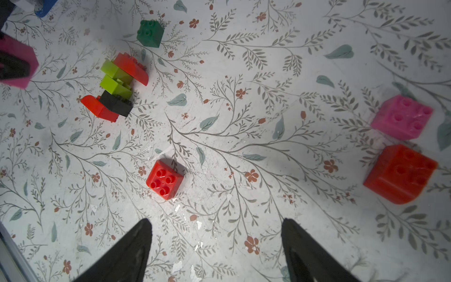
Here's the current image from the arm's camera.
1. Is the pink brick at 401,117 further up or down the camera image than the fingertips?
The pink brick at 401,117 is further up in the camera image.
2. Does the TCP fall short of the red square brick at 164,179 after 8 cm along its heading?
Yep.
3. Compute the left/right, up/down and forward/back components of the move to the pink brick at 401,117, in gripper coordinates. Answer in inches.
Shift 7.1 in right, 1.4 in up and 3.5 in forward.
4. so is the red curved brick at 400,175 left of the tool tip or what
Nope.
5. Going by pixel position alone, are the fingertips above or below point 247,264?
The fingertips appear above point 247,264 in the image.
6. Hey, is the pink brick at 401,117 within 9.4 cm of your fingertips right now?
Nope.
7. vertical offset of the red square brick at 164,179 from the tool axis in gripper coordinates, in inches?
Shift 2.1 in down.
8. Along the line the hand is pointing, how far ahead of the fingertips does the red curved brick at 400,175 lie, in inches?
About 2.3 in, forward only.
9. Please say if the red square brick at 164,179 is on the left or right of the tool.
From what I can see, left.
